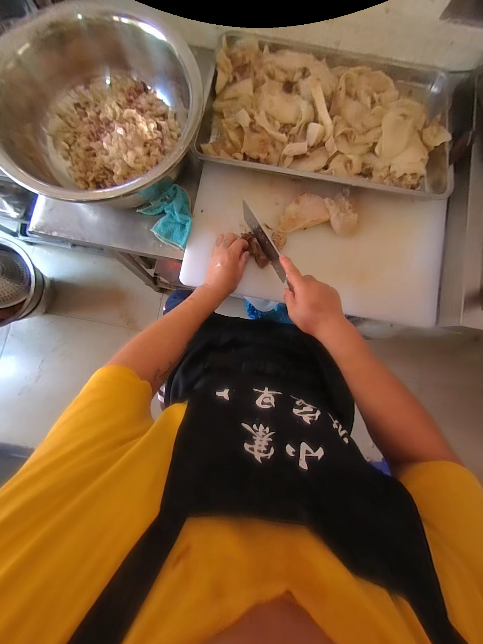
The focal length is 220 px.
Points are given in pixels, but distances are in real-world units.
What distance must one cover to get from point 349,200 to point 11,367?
1.761 metres

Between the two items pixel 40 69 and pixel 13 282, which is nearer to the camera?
pixel 40 69

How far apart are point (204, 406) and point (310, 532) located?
0.157 metres

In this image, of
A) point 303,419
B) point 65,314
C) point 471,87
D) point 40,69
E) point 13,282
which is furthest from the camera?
point 65,314

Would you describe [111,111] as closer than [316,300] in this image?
No

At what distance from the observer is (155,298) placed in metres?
1.300

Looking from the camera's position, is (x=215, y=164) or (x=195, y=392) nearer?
(x=195, y=392)

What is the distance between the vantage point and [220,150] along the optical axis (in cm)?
51.9

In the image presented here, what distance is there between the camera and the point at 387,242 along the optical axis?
534mm

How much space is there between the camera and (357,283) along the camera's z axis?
52.5cm

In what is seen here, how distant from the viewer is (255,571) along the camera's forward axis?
155 millimetres

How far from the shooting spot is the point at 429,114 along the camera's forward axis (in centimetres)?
58.3

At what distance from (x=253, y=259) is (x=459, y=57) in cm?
70.9

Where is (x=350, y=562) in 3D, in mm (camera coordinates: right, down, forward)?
(80, 176, 164)

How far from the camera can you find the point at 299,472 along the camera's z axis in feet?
0.768

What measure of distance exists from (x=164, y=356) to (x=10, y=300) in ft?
3.636

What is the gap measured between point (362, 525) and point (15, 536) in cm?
25.2

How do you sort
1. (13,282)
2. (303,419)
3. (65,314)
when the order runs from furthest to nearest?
(65,314)
(13,282)
(303,419)

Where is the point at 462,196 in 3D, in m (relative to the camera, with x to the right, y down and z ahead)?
(0.507, -0.288, 0.512)

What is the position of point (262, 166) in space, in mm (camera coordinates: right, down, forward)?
(49, -366, 525)

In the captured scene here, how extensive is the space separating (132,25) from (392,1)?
565 mm

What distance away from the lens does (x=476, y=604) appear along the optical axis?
6.04 inches

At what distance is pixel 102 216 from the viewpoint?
54.9 cm
